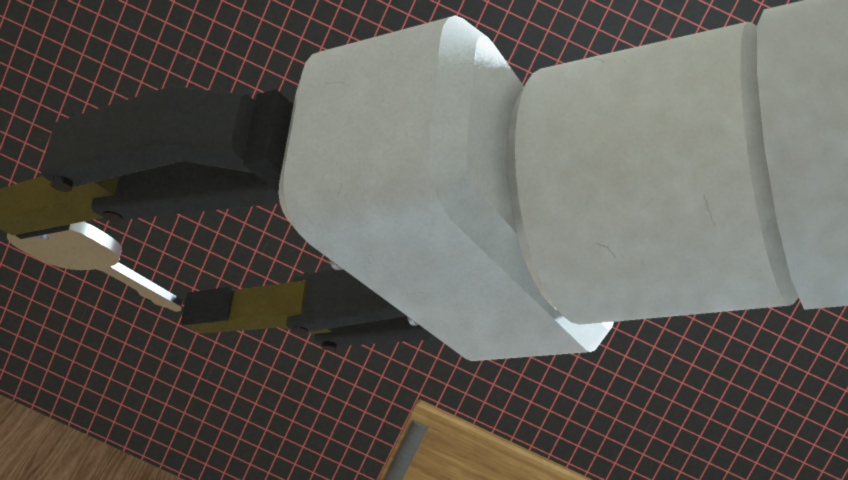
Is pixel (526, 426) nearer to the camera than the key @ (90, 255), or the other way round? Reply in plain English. Closer: the key @ (90, 255)
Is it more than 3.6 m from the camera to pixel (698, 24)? no
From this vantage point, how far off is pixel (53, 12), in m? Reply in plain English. 2.48 m.
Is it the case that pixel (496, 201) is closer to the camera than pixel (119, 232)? yes
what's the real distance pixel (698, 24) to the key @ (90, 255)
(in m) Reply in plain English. Around 2.33 m, point to point.
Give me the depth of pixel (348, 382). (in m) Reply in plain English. I'd say 2.60 m.
